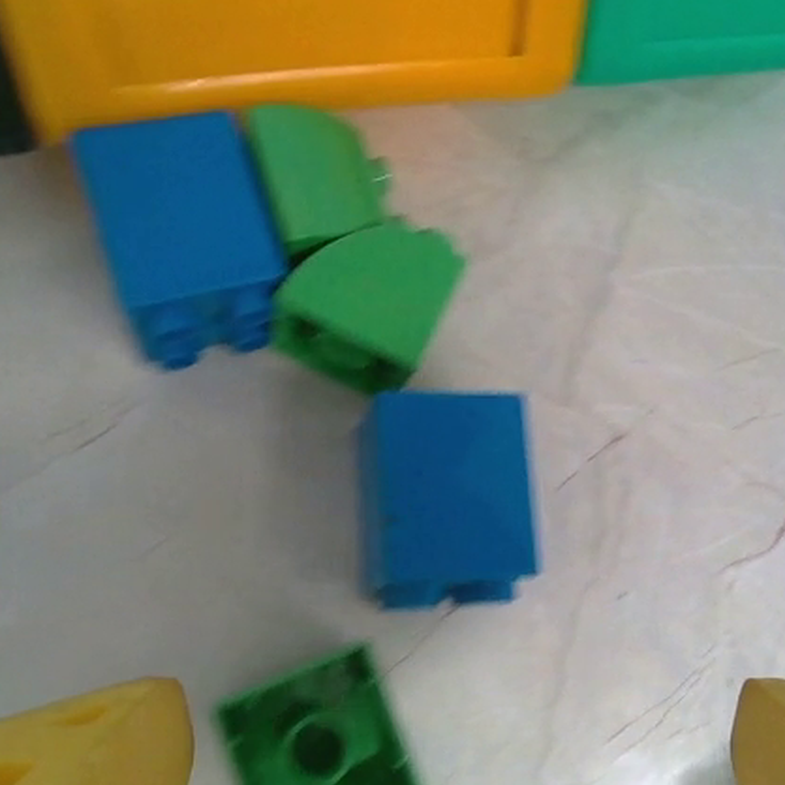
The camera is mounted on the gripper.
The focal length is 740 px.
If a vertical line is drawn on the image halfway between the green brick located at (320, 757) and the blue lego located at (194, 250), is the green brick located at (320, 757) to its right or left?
right

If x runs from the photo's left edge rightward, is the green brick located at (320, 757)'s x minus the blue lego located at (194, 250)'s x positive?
yes

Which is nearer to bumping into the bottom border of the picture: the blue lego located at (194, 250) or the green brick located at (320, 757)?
the green brick

